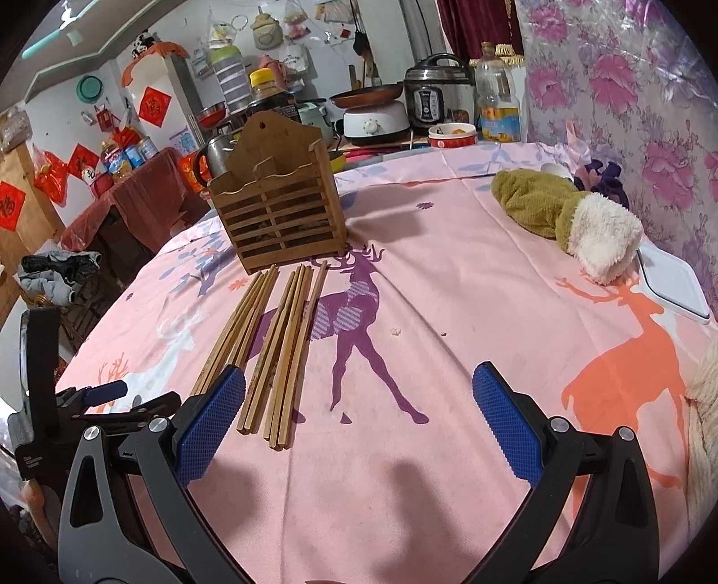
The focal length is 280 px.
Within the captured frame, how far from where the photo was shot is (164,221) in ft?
5.130

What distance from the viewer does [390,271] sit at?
27.8 centimetres

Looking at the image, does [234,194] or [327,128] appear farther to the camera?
[327,128]

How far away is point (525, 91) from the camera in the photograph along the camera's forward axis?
45.2cm

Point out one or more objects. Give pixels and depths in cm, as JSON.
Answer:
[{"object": "green plush toy", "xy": [561, 215], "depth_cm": 22.2}]

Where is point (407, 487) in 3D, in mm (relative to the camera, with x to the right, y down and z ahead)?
(27, 113, 125)

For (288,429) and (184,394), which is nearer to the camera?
(288,429)

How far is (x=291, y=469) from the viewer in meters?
0.148

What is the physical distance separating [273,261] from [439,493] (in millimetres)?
315

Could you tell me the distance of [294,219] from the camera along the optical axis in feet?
1.028

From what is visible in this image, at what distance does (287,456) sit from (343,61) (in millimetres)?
2520

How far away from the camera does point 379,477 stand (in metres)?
0.134

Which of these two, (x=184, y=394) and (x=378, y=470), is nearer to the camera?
(x=378, y=470)

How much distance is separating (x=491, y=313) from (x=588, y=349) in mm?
89

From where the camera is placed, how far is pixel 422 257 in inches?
11.25

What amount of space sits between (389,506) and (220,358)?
0.655ft

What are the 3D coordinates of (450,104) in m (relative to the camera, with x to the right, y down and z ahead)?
(0.286, -0.573, 0.696)

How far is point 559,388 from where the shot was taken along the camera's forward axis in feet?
0.459
